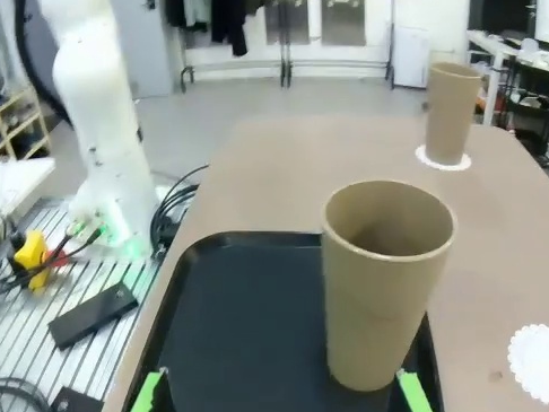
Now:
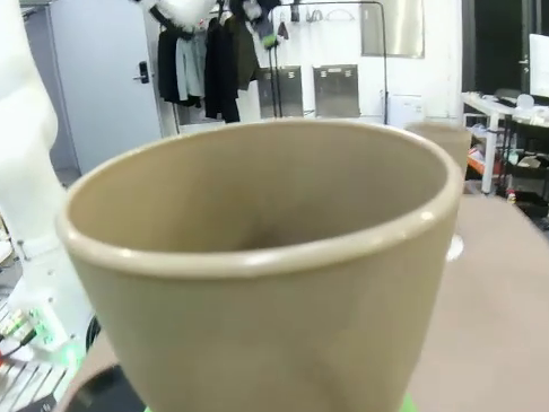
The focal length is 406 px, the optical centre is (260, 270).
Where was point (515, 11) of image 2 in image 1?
out of view
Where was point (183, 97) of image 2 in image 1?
[190, 23]
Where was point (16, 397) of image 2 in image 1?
[84, 290]
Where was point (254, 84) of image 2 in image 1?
[261, 10]
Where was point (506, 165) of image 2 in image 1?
[508, 102]
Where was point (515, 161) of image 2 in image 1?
[517, 100]
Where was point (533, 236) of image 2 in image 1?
[527, 161]
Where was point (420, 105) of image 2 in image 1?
[426, 38]
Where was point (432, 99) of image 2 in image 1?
[438, 34]
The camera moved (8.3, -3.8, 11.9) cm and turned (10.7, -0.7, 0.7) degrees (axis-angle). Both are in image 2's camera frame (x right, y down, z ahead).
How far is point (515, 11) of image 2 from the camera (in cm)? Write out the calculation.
Same point in image 1: out of view, so can't triangulate
Depth by eye: about 292.4 cm
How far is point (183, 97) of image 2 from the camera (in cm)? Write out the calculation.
Same point in image 1: (190, 23)
Lens distortion: too large to triangulate
Depth by eye: about 349.2 cm
